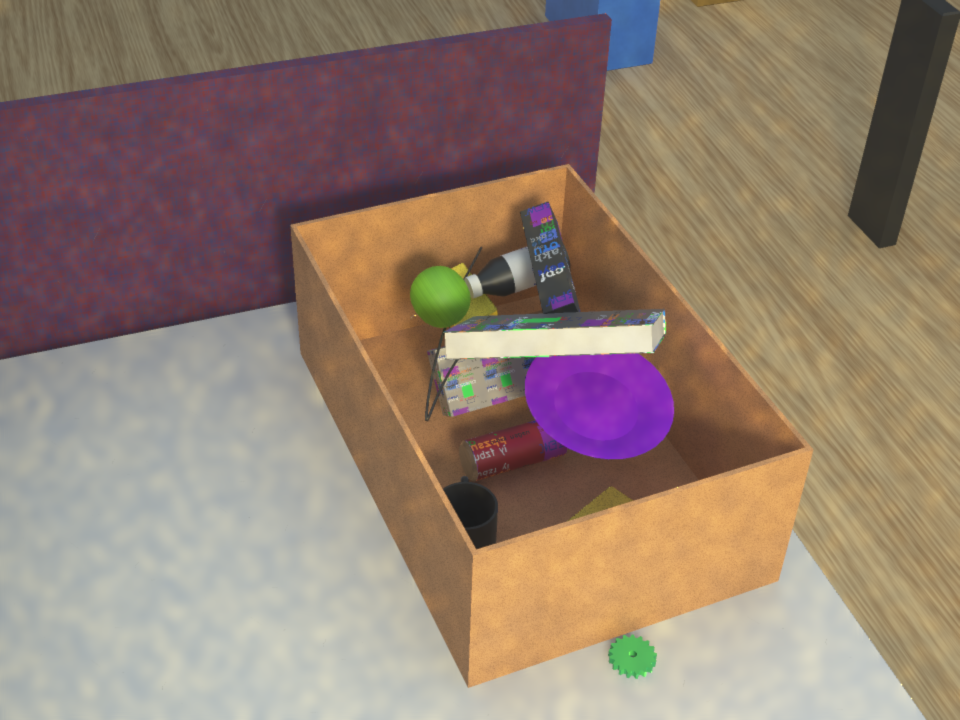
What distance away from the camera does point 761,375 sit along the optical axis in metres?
2.83

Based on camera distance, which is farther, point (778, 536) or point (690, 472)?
point (690, 472)

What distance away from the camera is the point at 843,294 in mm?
3040

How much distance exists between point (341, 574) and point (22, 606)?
364mm

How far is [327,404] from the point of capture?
1.81 m

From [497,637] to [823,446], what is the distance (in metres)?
1.39

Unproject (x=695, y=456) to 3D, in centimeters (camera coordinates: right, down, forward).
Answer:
(27.3, 12.2, 172.5)

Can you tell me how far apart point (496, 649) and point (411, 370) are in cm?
51.9

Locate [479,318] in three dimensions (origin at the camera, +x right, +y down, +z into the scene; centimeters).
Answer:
(-0.1, -5.1, 167.5)

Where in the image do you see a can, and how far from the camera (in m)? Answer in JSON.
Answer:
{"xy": [508, 450], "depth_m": 1.699}

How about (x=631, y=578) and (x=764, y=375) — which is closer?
(x=631, y=578)

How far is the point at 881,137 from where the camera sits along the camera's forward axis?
306.8 centimetres

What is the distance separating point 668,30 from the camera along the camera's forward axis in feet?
12.98

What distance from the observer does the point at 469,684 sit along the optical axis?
1.49 m

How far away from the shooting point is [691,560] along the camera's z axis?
151.0cm

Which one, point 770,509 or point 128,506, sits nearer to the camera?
point 770,509

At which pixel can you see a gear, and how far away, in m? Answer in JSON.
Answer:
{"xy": [628, 662], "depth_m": 1.510}

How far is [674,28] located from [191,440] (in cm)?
262.3

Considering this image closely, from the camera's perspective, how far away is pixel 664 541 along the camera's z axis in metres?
1.47
